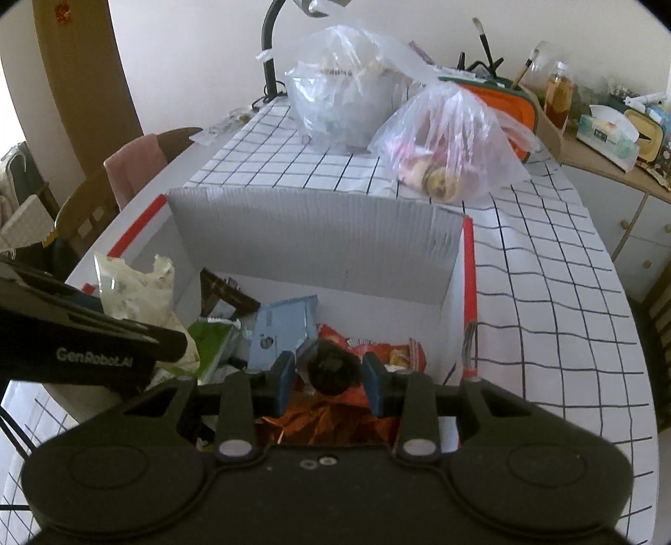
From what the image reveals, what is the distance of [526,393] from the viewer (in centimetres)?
21.8

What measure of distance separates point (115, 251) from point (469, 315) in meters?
0.27

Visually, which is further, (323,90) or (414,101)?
(323,90)

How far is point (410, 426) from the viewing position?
6.5 centimetres

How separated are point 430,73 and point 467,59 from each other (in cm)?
50.5

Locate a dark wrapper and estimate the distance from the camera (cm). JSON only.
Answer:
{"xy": [224, 293], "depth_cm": 27.1}

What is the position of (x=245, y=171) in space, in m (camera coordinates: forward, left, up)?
(0.490, 0.144, 0.192)

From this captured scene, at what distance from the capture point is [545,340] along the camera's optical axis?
0.813ft

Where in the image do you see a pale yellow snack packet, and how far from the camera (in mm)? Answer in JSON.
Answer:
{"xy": [134, 289], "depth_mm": 145}

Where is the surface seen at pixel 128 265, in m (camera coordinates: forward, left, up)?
(0.232, 0.176, 0.018)

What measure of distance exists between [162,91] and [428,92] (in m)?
0.95

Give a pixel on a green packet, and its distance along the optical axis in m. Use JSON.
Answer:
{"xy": [211, 342], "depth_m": 0.237}

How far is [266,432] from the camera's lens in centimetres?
16.0

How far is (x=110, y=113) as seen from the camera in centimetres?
157.7

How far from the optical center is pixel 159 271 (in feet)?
0.50

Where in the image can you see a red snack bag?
[377,348]

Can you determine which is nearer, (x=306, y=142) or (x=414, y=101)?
(x=414, y=101)

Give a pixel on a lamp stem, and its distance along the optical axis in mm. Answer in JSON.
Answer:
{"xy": [268, 55], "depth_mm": 431}

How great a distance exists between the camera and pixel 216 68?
74.0 centimetres

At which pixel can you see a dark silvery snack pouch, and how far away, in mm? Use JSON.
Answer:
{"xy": [331, 370], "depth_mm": 129}

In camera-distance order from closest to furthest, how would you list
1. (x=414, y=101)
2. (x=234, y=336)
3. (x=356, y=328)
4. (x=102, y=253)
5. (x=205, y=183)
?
(x=234, y=336)
(x=356, y=328)
(x=414, y=101)
(x=102, y=253)
(x=205, y=183)

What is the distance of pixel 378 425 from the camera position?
0.587ft

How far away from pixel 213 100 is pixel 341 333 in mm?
929
